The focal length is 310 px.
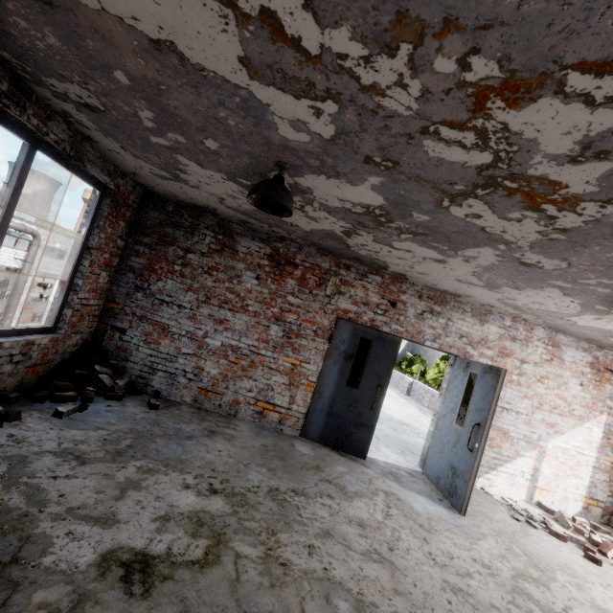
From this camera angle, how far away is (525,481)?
570cm

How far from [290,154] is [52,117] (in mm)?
2641

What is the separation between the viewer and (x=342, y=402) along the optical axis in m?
5.32

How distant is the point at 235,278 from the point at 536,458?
21.2ft

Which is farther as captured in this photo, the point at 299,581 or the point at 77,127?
the point at 77,127

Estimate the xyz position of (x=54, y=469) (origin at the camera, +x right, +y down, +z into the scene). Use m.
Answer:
(-2.25, 1.46, 2.74)

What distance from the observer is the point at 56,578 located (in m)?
1.86

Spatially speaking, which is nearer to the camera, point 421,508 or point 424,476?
point 421,508

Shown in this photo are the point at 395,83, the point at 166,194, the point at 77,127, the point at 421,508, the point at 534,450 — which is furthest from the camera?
the point at 534,450

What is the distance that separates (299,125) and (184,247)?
147 inches

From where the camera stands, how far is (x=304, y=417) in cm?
535

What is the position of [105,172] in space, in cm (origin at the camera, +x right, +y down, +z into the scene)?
(-272, -181, 416)

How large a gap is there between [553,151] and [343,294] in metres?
3.93

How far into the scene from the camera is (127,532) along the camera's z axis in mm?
2344

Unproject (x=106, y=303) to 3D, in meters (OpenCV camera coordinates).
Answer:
(-3.32, -0.06, 5.09)

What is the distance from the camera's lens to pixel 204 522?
2.69 m

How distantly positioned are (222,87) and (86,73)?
119 centimetres

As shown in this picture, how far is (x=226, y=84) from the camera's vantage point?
6.28 feet

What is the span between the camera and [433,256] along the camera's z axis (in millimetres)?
3820

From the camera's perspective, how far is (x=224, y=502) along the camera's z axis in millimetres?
3031

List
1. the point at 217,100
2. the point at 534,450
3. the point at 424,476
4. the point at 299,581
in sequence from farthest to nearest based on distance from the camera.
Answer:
1. the point at 534,450
2. the point at 424,476
3. the point at 299,581
4. the point at 217,100

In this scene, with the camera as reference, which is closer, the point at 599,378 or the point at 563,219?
the point at 563,219

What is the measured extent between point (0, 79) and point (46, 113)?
0.50 meters
